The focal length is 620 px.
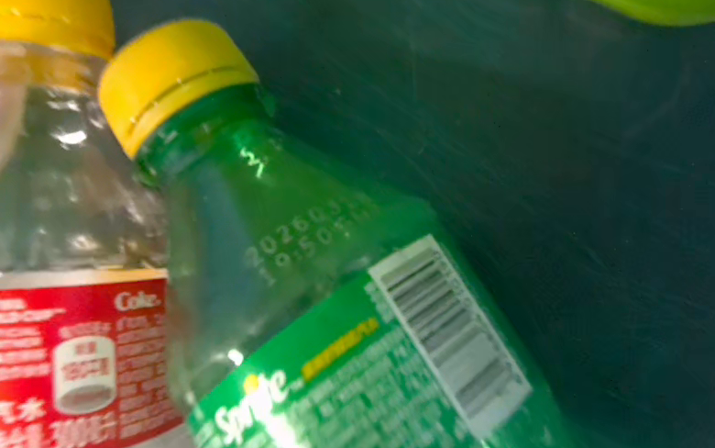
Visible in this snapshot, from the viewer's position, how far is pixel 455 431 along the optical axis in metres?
0.09

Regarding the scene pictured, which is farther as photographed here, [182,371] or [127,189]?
[127,189]

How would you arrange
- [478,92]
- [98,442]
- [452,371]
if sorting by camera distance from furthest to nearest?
[478,92], [98,442], [452,371]

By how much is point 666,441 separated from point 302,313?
95 mm

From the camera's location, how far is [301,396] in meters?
0.10

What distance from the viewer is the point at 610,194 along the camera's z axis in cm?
14.0

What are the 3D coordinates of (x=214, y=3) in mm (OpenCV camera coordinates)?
(-37, -54, 170)

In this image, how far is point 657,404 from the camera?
0.446ft

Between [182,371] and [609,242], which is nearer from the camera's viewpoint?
[182,371]

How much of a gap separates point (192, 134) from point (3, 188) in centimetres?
4.0

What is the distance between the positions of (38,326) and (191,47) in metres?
0.06

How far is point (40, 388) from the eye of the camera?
118 mm

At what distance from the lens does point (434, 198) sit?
0.500 ft

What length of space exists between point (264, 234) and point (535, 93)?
0.08 m

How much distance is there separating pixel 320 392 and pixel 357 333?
0.01 meters

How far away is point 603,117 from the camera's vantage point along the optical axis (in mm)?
141

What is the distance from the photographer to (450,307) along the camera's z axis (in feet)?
0.33

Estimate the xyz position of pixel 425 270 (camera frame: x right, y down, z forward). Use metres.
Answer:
(0.012, 0.007, 0.101)

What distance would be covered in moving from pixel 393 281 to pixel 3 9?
9.7 centimetres

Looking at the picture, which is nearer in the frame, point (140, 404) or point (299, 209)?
point (299, 209)

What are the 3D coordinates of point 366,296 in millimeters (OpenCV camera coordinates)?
(2, 11, 98)

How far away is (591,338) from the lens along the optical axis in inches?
5.53

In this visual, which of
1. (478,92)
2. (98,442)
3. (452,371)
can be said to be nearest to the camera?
(452,371)
